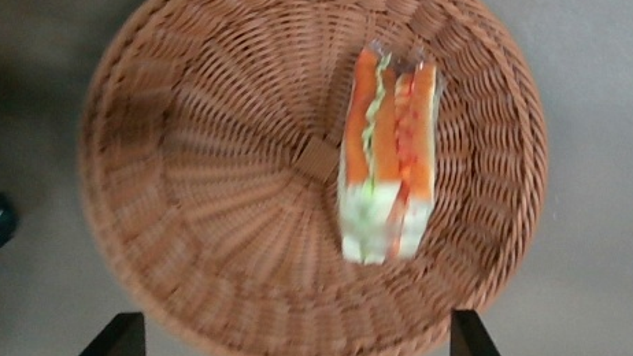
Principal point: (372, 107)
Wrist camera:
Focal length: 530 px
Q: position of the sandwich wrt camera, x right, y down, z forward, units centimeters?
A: 0.7, 2.4, 26.6
